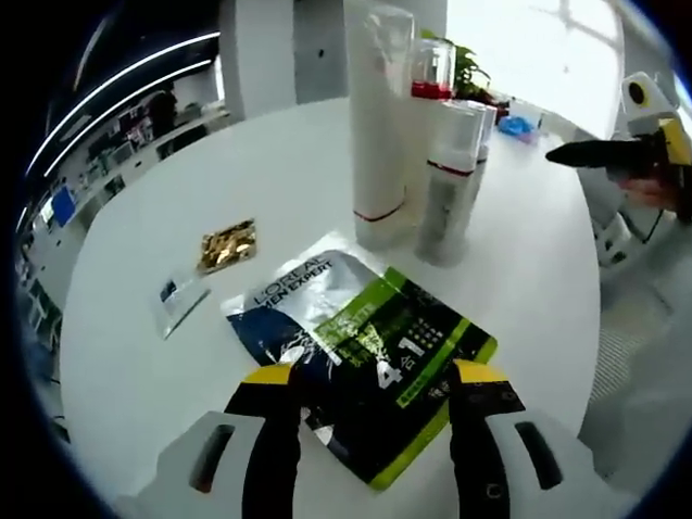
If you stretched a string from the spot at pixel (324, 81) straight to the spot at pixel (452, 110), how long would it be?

Estimated: 125.7 inches.

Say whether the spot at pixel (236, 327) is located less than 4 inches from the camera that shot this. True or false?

false

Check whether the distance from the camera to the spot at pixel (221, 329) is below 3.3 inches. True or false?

false

